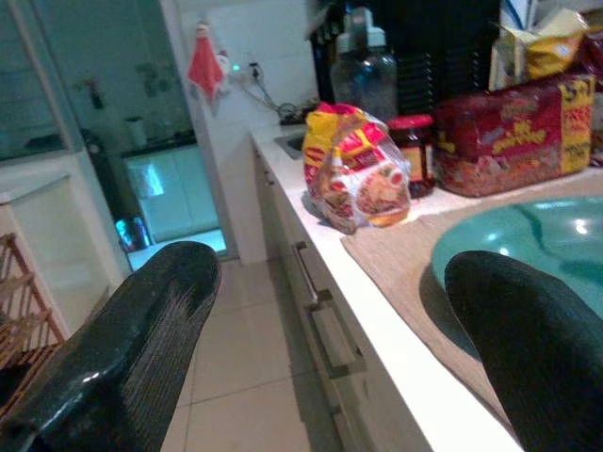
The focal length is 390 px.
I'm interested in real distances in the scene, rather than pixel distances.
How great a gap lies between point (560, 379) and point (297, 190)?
58.6 cm

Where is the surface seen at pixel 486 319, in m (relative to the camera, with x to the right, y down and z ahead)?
(0.040, 0.021, 0.084)

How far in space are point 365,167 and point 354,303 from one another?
174 mm

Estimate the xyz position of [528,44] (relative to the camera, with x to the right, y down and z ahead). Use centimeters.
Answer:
(31.9, -25.9, 54.4)

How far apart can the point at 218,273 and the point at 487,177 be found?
43.4 cm

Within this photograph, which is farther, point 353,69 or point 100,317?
point 353,69

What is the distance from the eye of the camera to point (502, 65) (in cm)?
59.4

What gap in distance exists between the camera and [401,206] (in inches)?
17.00

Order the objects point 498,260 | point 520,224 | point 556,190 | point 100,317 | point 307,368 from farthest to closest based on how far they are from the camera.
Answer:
1. point 307,368
2. point 556,190
3. point 520,224
4. point 498,260
5. point 100,317

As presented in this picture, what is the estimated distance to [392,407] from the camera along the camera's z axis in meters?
0.229

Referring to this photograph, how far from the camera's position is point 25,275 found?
1.321 m

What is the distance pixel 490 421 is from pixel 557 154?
1.294 ft

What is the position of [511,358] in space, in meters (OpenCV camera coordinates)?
(0.041, 0.027, 0.076)

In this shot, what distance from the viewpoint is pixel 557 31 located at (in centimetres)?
58.8

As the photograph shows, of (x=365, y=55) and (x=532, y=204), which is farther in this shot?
(x=365, y=55)

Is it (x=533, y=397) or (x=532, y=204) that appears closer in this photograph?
(x=533, y=397)

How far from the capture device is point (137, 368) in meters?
0.061

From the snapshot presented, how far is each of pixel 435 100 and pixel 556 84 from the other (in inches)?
8.11

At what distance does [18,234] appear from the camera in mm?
1300

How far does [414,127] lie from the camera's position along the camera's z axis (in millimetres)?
478

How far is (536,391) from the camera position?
0.226 ft

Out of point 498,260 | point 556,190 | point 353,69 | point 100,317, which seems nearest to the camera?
point 100,317

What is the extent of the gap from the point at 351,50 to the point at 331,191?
21.1 centimetres
